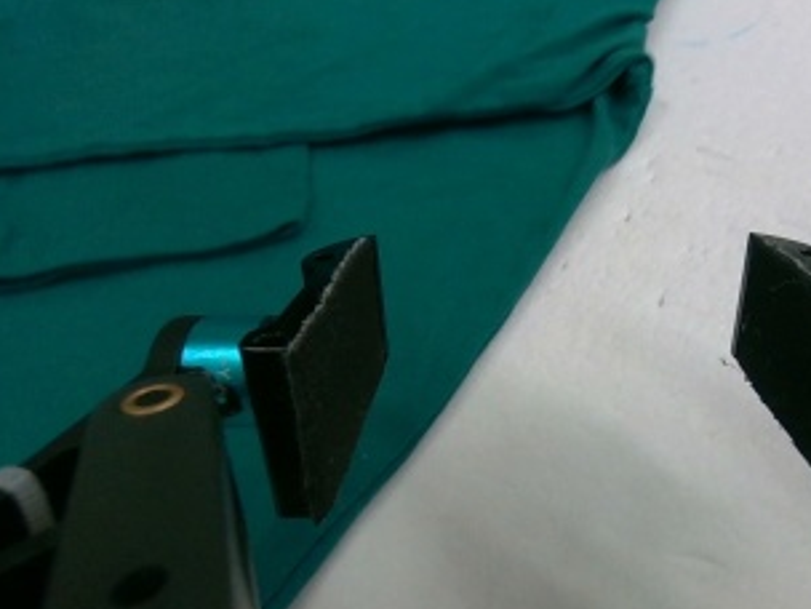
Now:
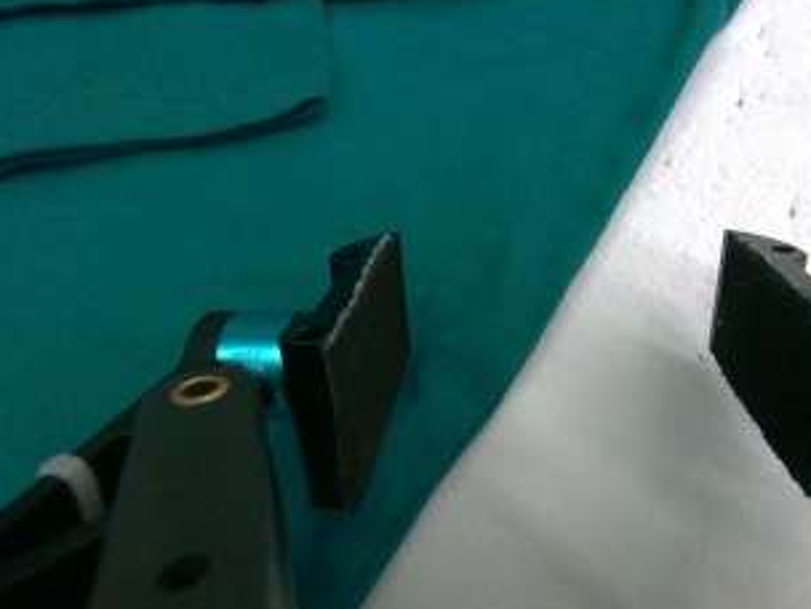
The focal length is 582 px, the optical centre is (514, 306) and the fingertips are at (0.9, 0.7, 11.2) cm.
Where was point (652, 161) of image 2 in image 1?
[551, 266]
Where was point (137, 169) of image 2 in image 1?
[154, 276]
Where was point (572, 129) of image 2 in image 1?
[488, 241]
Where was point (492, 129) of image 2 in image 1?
[427, 242]
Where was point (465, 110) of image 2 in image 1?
[408, 229]
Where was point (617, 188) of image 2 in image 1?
[519, 286]
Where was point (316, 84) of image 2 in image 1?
[295, 210]
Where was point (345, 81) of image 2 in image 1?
[319, 208]
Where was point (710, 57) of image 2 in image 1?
[606, 184]
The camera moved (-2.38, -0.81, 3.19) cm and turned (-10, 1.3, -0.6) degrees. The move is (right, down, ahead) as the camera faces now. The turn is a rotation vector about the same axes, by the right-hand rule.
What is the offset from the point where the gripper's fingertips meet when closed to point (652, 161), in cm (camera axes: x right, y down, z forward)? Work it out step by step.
In image 1: (551, 266)
Lens distortion: small
Without the rotation = (551, 266) rotated by (10, -1.3, 0.6) degrees = (540, 162)
Disparity in x = 540 - 652 = -112 px
Pixels from centre = 540 - 514 = 26 px
Depth = (focal length · move right - pixels from centre · move ahead) / disparity = (582 · (-2.38) - 26 · 3.19) / (-112) = (-1385.16 - 82.94) / (-112) = -1468.1 / (-112) = 13.1 cm
Right of the camera = (x - centre x) · depth / focal length = (652 - 514) · 13.1 / 582 = 3.1 cm
Down from the camera = (y - centre y) · depth / focal length = (161 - 306) · 13.1 / 582 = -3.3 cm
Offset = (right, down, depth) - fingertips = (3.1, -3.3, 13.1) - (0.9, 0.7, 11.2) = (2.2, -4.0, 1.9) cm
Between the fingers? no
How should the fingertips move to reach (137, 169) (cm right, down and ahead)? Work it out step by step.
In image 1: (154, 276)
Lens distortion: small, but the point shifts too little to triangulate reliably
Depth by eye ≈ 12.4 cm
Right of the camera = (x - centre x) · depth / focal length = (137 - 514) · 12.4 / 582 = -8.0 cm
Down from the camera = (y - centre y) · depth / focal length = (169 - 306) · 12.4 / 582 = -2.9 cm
Offset = (right, down, depth) - fingertips = (-8.0, -2.9, 12.4) - (0.9, 0.7, 11.2) = (-8.9, -3.6, 1.2) cm
Between the fingers? no
